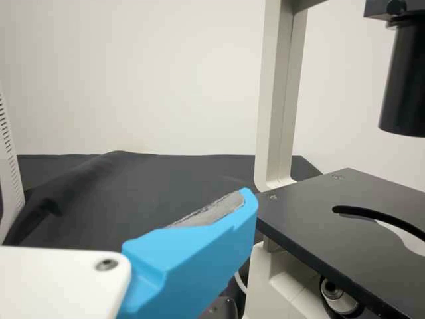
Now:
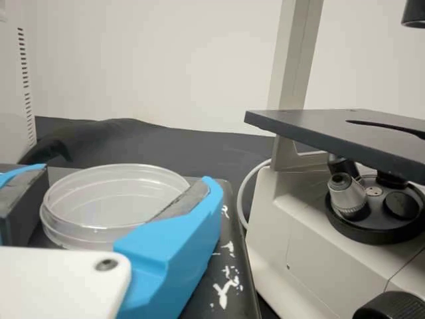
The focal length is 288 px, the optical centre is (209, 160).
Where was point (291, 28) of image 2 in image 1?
[271, 132]
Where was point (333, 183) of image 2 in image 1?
[327, 292]
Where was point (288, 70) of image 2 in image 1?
[273, 165]
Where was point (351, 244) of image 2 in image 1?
out of view
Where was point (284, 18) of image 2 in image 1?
[264, 123]
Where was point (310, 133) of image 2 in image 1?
[299, 250]
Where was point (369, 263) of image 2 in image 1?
out of view
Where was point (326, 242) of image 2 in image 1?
out of view
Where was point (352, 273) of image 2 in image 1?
out of view
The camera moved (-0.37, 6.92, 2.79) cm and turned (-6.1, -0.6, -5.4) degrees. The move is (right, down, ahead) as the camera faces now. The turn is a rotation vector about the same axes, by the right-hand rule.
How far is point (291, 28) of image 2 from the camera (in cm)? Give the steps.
Match in image 1: (271, 132)
Lens distortion: small
Corrected for the turn = (271, 132) rotated by (6.1, 0.6, 5.4) degrees = (279, 107)
Disparity in y = 107 − 28 = 79 px
Pixels from centre = 107 − 160 = -53 px
Depth = (focal length × move down − pixels from centre × move ahead) ÷ disparity = (288 × 6.92 − (-53) × 2.79) ÷ 79 = (1992.96 − (-147.87)) ÷ 79 = 2140.83 ÷ 79 = 27.1 cm
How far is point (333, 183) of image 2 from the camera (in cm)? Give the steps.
Match in image 1: (327, 292)
Lens distortion: small
Corrected for the turn = (327, 292) rotated by (6.1, 0.6, 5.4) degrees = (314, 267)
Disparity in y = 267 − 183 = 84 px
Pixels from centre = 267 − 160 = 107 px
Depth = (focal length × move down − pixels from centre × move ahead) ÷ disparity = (288 × 6.92 − 107 × 2.79) ÷ 84 = (1992.96 − 298.53) ÷ 84 = 1694.43 ÷ 84 = 20.2 cm
